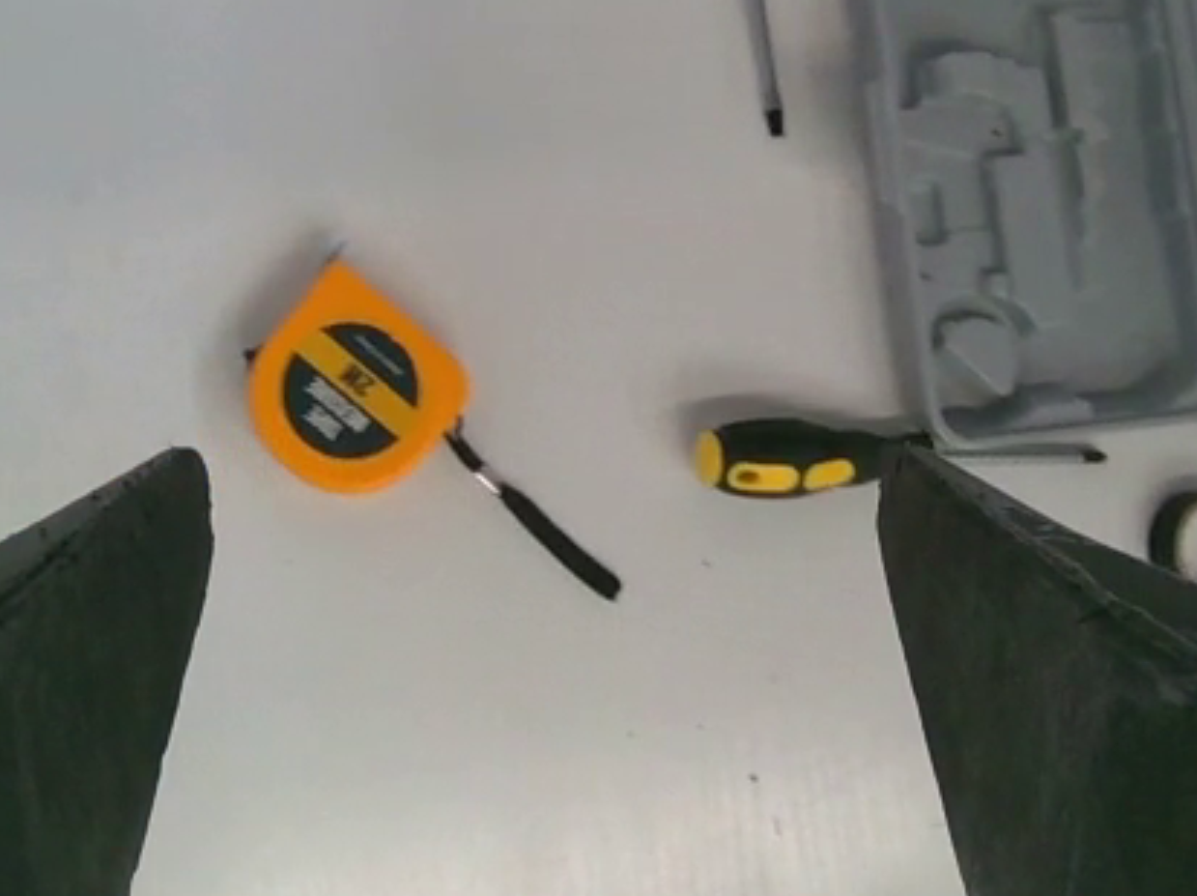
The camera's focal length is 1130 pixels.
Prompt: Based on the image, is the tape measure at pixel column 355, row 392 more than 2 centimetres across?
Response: yes

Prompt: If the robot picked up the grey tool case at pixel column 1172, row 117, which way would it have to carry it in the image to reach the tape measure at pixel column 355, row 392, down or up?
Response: down

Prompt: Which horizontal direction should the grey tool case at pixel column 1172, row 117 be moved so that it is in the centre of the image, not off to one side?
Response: left

